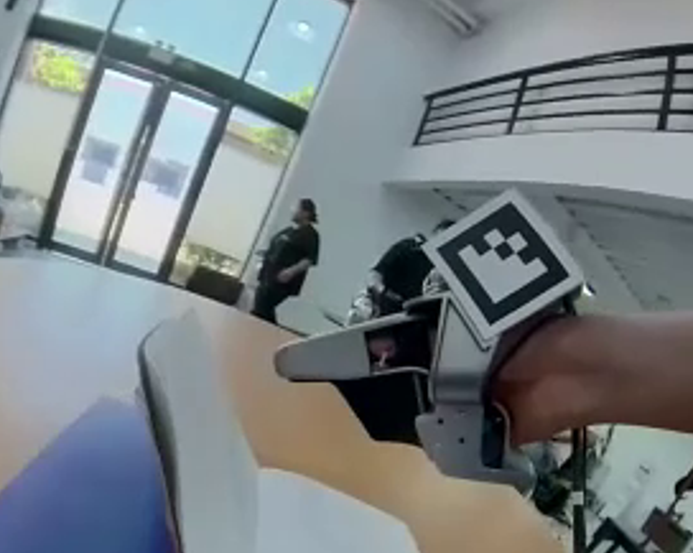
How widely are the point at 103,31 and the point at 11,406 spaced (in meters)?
4.811

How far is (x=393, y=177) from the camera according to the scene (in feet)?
15.699

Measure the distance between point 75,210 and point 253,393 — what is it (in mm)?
4327

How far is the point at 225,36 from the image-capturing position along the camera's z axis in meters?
4.062

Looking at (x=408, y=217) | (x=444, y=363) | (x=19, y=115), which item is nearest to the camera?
(x=444, y=363)

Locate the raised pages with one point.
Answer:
(197, 444)

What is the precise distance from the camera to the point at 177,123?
4.018 metres

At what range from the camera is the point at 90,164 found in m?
3.646

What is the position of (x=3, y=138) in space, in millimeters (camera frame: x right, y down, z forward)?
(-3430, -1785, 3105)

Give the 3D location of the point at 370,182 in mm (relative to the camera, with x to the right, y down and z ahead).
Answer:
(302, -1089, 4804)

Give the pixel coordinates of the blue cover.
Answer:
(59,521)

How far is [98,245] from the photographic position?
3.798m

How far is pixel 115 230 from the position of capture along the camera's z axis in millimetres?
3860

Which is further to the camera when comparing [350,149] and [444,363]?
[350,149]

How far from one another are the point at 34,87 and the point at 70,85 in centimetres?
40.1

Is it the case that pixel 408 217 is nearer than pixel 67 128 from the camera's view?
No

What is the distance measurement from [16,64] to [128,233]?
7.597 ft

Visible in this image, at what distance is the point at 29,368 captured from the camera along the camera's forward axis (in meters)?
0.248

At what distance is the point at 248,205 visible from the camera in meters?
4.499
